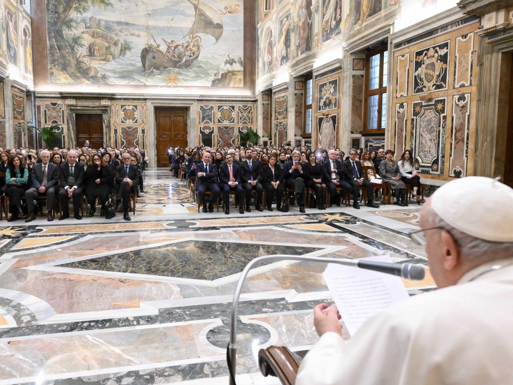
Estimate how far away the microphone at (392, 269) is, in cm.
112.9
